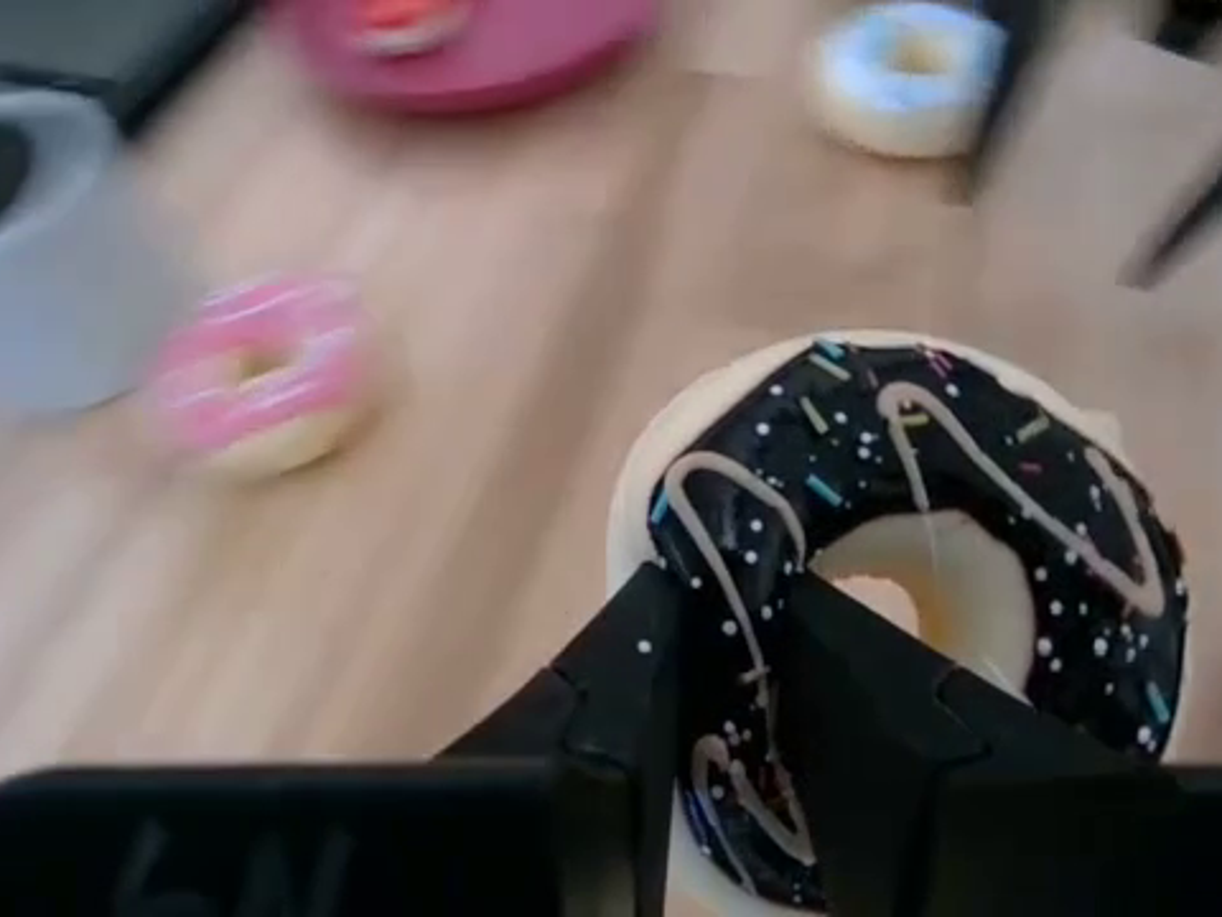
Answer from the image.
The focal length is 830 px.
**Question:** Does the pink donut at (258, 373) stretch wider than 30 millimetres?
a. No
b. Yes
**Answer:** b

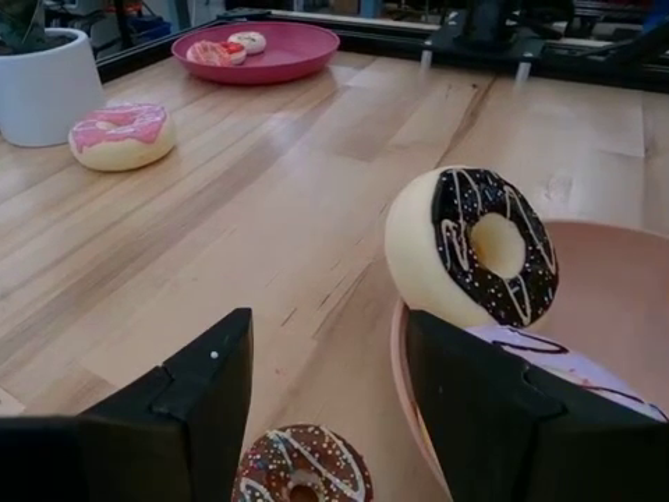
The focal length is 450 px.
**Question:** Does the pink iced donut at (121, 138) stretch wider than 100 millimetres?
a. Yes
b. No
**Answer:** b

